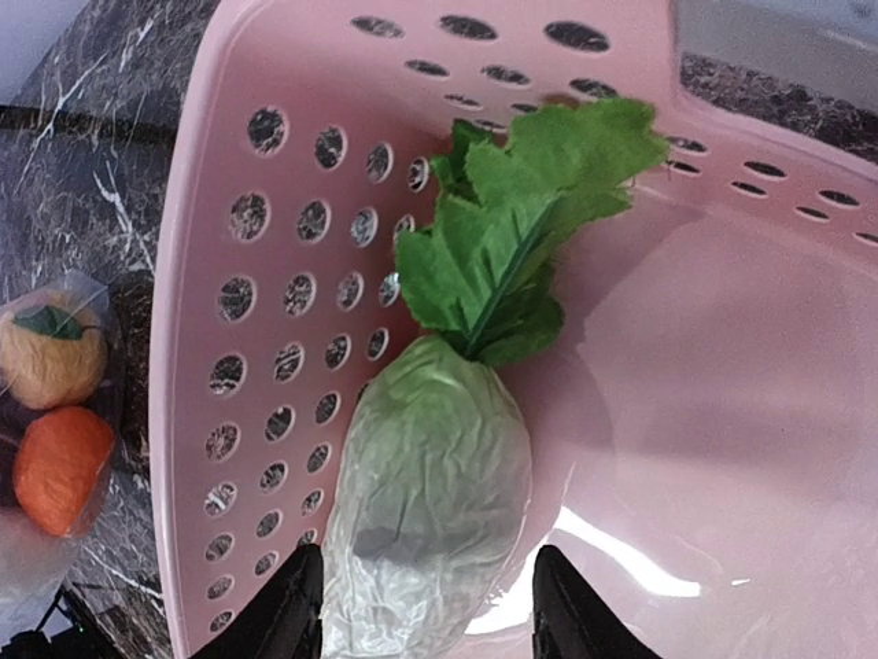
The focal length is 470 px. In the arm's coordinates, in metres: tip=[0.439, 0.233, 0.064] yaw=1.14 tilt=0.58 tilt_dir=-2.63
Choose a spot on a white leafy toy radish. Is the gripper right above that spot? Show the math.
White leafy toy radish: at (436, 481)
Where the gripper would land: (427, 569)
Error right in the picture ≈ 0.002 m
Error up in the picture ≈ 0.022 m
Picture right, in the arm's axes = (cos(yaw), sin(yaw)) = (cos(1.14), sin(1.14)) = (0.418, 0.909)
Picture up, in the arm's axes = (-sin(yaw), cos(yaw)) = (-0.909, 0.418)
Move = error right × picture right + error up × picture up = 0.002 × (0.418, 0.909) + 0.022 × (-0.909, 0.418) = (-0.019, 0.011) m
New position = tip + move = (0.439, 0.233) + (-0.019, 0.011) = (0.420, 0.244) m
Length of the move = √((-0.019)² + 0.011²) = 0.022 m
Lined up (within 0.02 m)? 0.022 ≥ 0.02, so no
